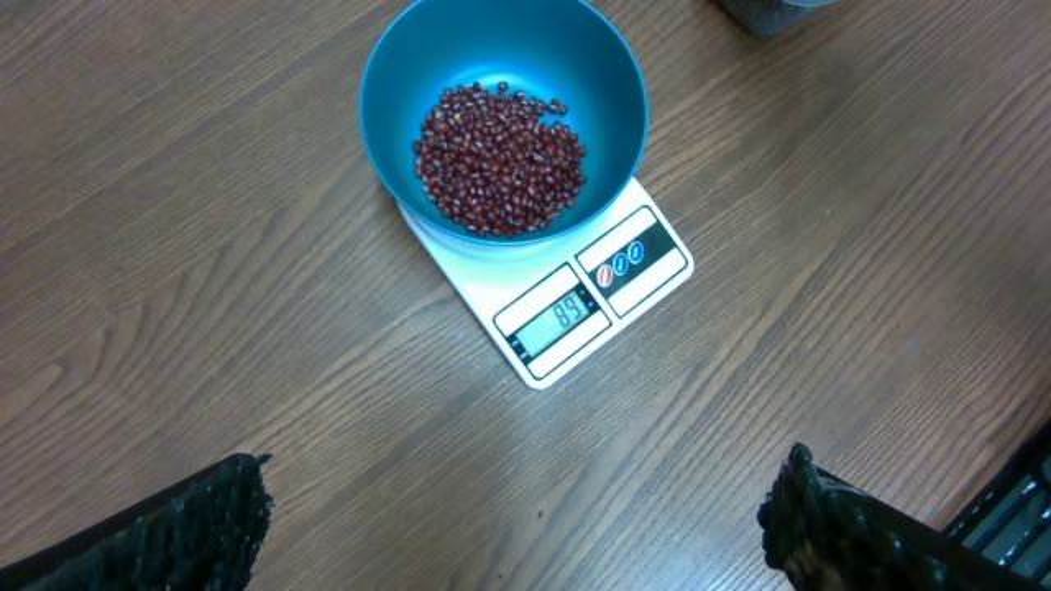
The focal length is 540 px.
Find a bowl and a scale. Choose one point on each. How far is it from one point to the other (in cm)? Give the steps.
Bowl: pixel (546, 46), depth: about 35.8 cm
Scale: pixel (555, 293), depth: about 37.5 cm
Difference in the image plane: about 16.6 cm
Depth difference = 37.5 - 35.8 = 1.7 cm
Straight-line distance = sqrt(difference in the image plane^2 + depth difference^2) = sqrt(16.6^2 + 1.7^2) = 16.7 cm
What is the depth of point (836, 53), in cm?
44.5
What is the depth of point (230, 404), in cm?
36.7
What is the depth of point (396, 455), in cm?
36.9
